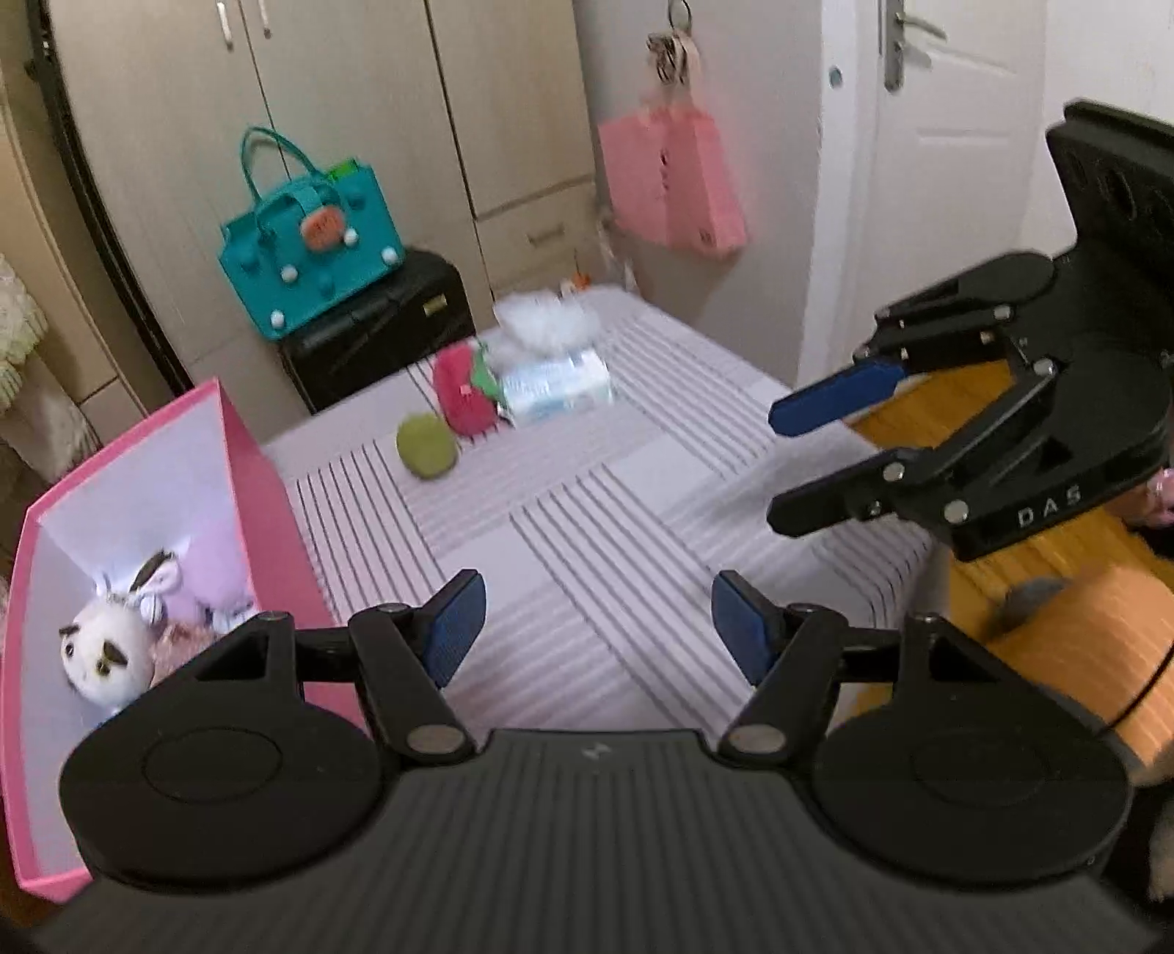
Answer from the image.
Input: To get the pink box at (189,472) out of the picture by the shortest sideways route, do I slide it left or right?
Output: left
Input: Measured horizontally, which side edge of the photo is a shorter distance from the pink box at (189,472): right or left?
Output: left
